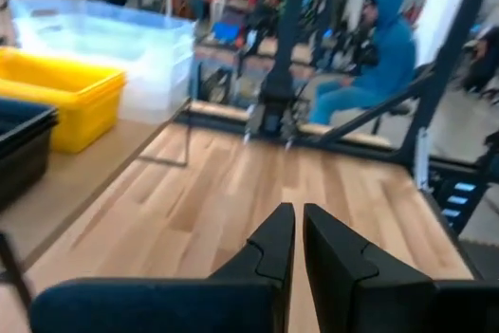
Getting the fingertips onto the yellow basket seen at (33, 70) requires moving 31.2 cm to the left, 3.7 cm up and 29.8 cm forward.
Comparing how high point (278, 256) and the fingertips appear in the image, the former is lower.
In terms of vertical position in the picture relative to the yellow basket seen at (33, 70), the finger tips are further down.
